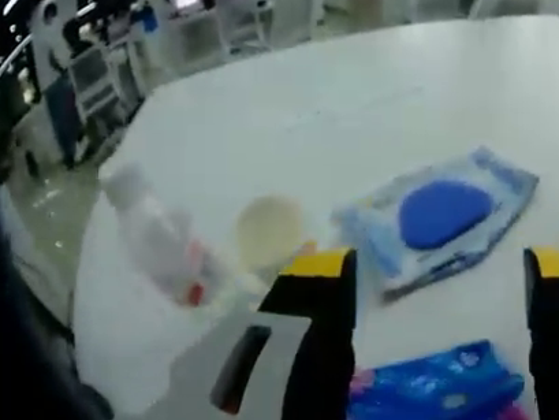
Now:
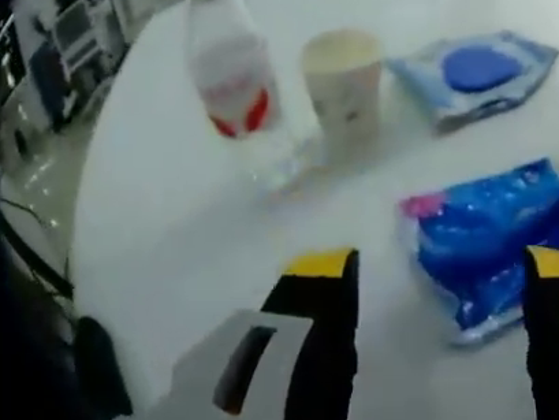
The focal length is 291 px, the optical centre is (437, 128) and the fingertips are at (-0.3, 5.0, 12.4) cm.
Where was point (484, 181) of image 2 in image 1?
[421, 361]
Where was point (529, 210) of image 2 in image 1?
[459, 398]
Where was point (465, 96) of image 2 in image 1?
[418, 255]
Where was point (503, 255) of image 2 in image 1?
out of view
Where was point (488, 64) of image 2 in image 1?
[451, 208]
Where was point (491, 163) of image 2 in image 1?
[432, 340]
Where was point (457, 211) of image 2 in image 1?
[384, 394]
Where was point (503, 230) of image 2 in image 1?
[431, 415]
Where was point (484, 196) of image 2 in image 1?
[417, 380]
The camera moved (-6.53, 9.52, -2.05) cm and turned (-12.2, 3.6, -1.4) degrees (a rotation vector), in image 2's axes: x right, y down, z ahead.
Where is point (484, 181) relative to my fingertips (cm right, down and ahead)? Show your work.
Match in image 1: (421, 361)
Lens distortion: too large to triangulate
Estimated depth ≈ 21.6 cm
Right of the camera = (x − centre x) × depth / focal length = (484 − 437) × 21.6 / 291 = 3.5 cm
Down from the camera = (y − centre y) × depth / focal length = (181 − 128) × 21.6 / 291 = 3.9 cm
From the fingertips = (right, down, depth) − fingertips = (3.5, 3.9, 21.6) − (-0.3, 5.0, 12.4) = (3.8, -1.1, 9.2) cm
Between the fingers? no
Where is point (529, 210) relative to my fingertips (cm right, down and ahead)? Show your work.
Match in image 1: (459, 398)
Lens distortion: large, but it mostly cancels out here
With the camera's turn undone = (459, 398) rotated by (12.2, -3.6, 1.4) degrees = (434, 300)
Disparity in x = 434 − 529 = -95 px
Pixels from centre = 434 − 437 = -3 px
Depth = (focal length × move right − pixels from centre × move ahead) / disparity = (291 × (-6.53) − (-3) × (-2.05)) / (-95) = (-1900.23 − 6.15) / (-95) = -1906.38 / (-95) = 20.1 cm
Right of the camera ≈ 6.8 cm
Down from the camera ≈ 6.0 cm
From the fingertips = (right, down, depth) − fingertips = (6.8, 6.0, 20.1) − (-0.3, 5.0, 12.4) = (7.1, 1.0, 7.7) cm
Between the fingers? no
